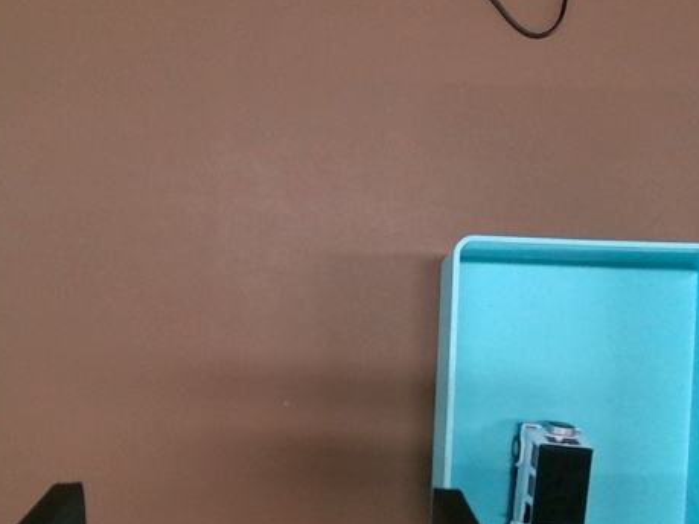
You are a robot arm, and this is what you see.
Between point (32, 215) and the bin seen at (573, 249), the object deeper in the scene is point (32, 215).
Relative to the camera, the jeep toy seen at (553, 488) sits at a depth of 47.1 centimetres.
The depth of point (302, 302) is 52.5 centimetres.
